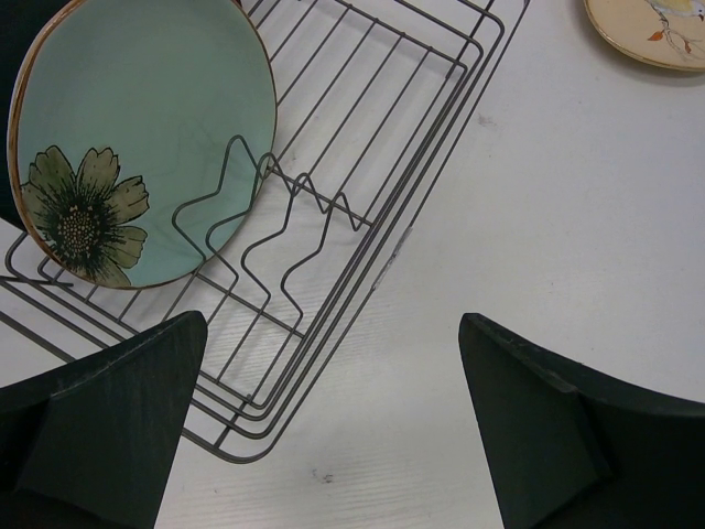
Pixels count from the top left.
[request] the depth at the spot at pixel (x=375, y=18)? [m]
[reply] About 0.439 m
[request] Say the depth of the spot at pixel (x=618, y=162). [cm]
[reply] About 42.1 cm
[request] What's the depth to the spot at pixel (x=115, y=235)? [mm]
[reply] About 270 mm
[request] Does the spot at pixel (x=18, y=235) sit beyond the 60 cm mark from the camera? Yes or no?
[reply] No
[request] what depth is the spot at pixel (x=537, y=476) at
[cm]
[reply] About 9.0 cm
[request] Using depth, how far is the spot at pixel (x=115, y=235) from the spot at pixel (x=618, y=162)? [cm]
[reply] About 44.9 cm
